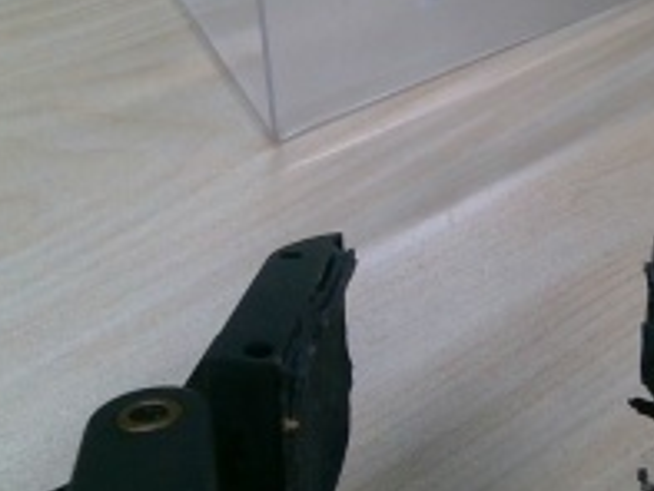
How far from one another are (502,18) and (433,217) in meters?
0.054

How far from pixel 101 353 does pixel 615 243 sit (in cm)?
11.0

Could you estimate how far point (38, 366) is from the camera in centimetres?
14.5

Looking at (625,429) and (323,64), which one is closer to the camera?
(625,429)

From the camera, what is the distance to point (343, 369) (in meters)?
0.097

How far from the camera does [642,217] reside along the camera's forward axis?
0.159 metres

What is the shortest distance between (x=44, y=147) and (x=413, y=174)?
8.2 centimetres

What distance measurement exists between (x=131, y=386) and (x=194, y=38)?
92 millimetres

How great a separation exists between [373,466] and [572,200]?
0.250 feet

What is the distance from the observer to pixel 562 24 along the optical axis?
0.187 metres

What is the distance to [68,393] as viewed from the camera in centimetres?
14.2

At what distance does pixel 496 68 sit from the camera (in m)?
0.182

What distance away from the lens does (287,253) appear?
0.101m

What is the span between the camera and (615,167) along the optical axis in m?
0.167

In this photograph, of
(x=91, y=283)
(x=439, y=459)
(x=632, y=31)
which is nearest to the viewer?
(x=439, y=459)

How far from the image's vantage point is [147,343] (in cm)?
14.7

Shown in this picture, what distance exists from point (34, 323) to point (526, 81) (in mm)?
125

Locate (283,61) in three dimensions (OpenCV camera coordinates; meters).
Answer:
(-0.008, -0.037, 0.148)

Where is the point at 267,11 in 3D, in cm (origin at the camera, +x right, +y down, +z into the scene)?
(-1.0, -4.2, 13.5)

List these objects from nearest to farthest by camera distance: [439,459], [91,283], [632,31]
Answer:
[439,459]
[91,283]
[632,31]

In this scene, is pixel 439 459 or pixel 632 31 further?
pixel 632 31

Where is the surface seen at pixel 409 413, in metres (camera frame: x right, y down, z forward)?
(0.016, 0.032, 0.137)

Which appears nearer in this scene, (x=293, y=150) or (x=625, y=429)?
(x=625, y=429)
